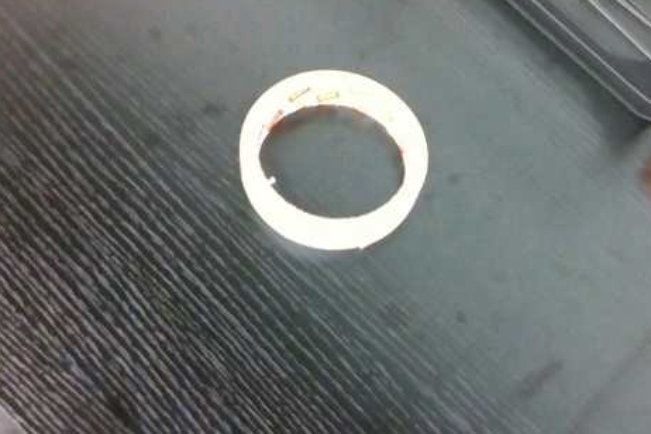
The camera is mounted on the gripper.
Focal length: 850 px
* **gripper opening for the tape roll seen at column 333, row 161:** 95 mm.
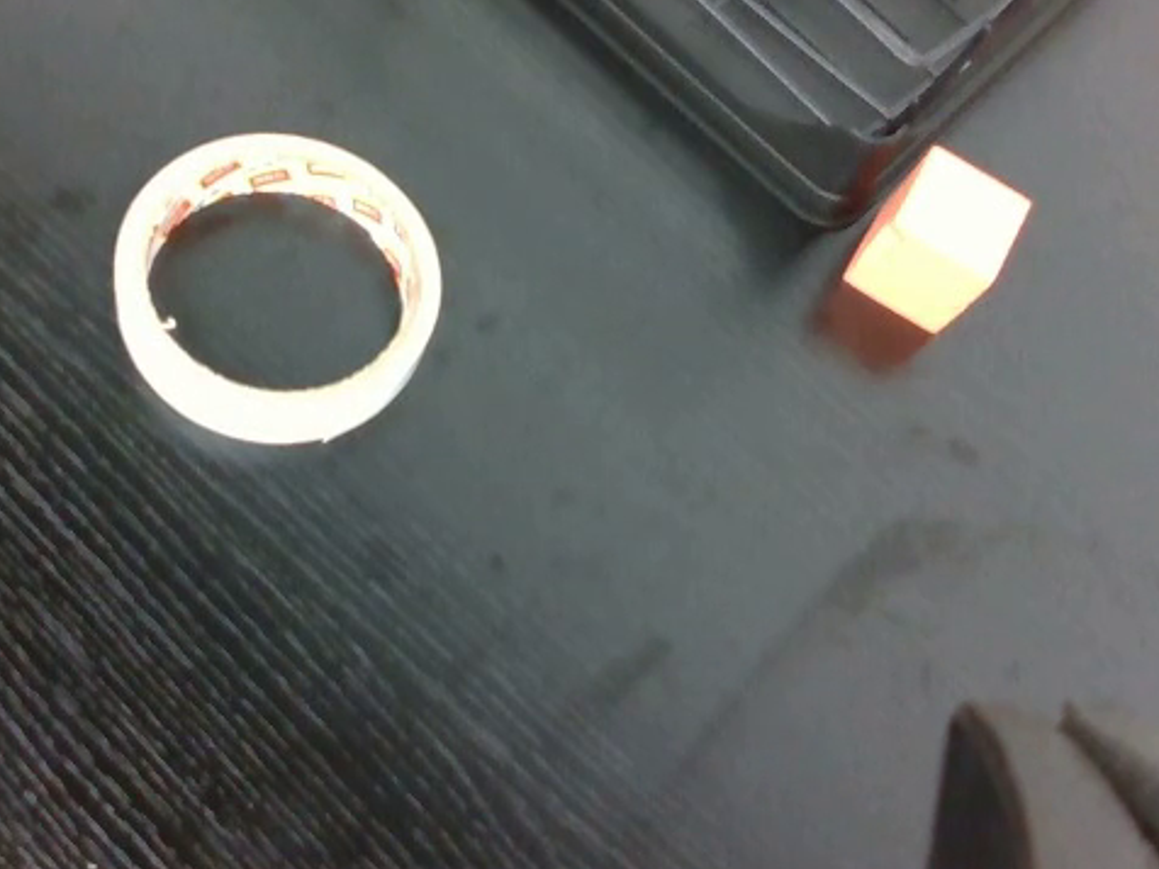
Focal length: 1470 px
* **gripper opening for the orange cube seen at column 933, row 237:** 40 mm.
